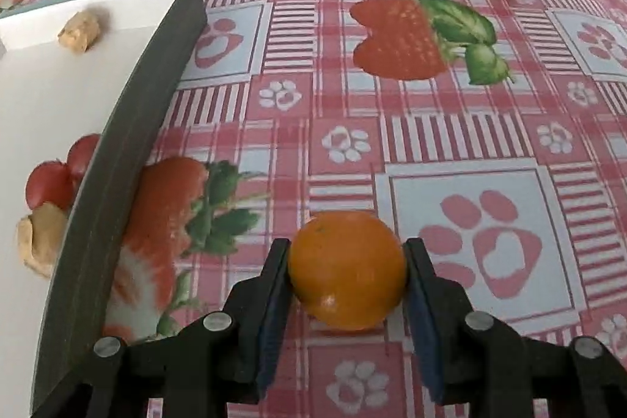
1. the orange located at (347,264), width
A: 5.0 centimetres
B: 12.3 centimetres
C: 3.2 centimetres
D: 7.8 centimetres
C
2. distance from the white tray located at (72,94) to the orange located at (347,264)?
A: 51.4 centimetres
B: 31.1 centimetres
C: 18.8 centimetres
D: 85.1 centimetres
C
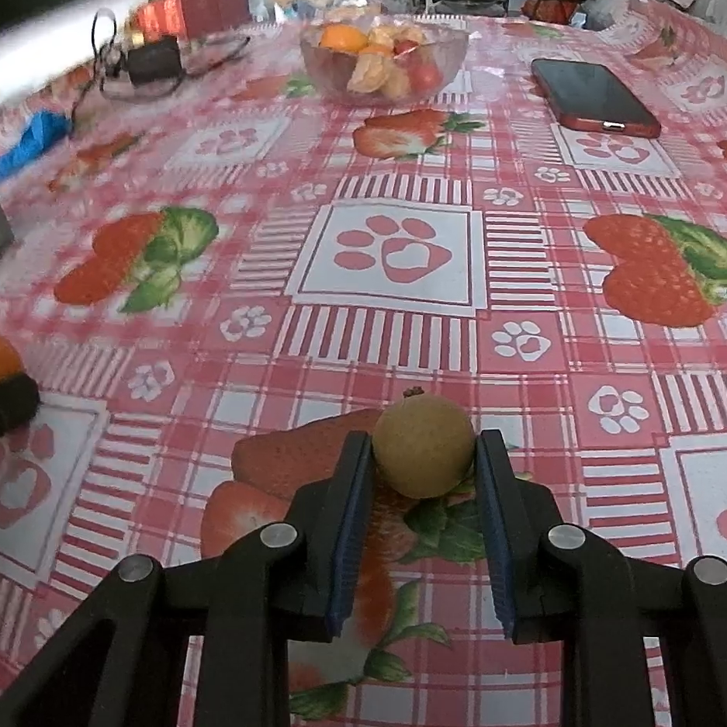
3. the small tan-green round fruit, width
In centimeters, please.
2.5 centimetres
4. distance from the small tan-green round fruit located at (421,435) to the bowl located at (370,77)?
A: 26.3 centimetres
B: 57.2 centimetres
A
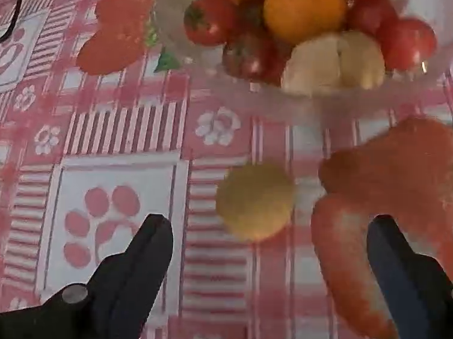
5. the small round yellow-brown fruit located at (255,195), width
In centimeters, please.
2.5 centimetres
